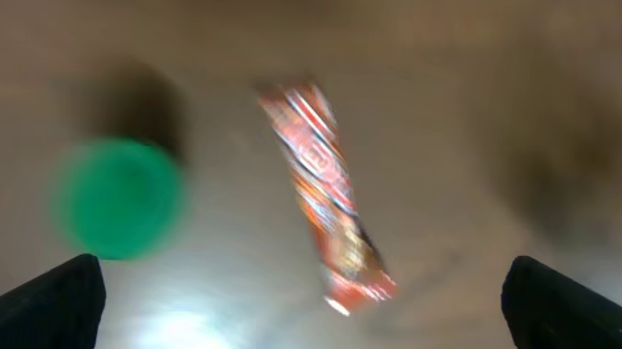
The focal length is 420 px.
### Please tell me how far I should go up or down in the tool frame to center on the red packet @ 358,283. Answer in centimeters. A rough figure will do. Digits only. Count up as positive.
-19

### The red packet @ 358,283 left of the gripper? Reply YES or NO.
NO

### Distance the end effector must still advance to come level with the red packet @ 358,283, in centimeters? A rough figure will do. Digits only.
18

